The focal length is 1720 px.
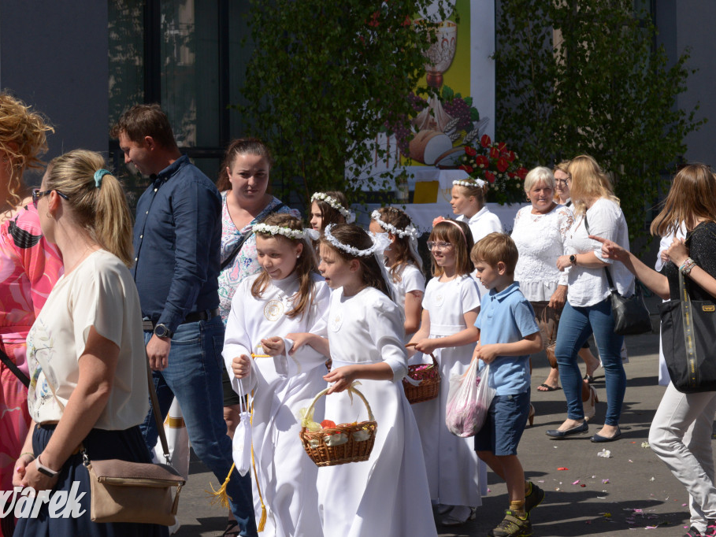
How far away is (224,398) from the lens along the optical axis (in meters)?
9.79

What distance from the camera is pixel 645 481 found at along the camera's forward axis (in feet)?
37.0

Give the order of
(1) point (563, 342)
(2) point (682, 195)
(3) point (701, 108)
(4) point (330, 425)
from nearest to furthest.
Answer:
(4) point (330, 425) < (2) point (682, 195) < (1) point (563, 342) < (3) point (701, 108)

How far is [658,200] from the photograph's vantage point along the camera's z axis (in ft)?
93.0

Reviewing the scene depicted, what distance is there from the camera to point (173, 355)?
27.8 ft

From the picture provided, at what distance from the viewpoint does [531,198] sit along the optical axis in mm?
15065

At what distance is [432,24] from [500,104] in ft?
23.9

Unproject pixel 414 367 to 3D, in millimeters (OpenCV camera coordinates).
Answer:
(316, 550, 9547)

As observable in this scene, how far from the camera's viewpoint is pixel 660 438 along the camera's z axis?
8.80 meters

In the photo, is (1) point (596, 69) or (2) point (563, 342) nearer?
(2) point (563, 342)

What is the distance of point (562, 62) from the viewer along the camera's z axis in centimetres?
2586

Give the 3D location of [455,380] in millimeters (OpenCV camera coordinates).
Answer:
(550, 632, 9656)

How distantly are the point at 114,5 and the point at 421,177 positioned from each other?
459 cm

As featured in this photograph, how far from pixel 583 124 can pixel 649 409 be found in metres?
9.83

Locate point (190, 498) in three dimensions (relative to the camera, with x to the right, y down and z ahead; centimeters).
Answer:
(-104, 142, 1063)

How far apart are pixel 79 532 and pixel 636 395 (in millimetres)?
11699

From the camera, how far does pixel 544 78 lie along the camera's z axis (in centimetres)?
2505

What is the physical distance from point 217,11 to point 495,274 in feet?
37.5

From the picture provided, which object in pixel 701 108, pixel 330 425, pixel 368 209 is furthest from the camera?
pixel 701 108

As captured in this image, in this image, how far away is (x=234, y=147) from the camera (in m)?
9.49

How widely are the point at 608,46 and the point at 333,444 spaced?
1797 centimetres

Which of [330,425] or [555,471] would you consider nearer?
[330,425]
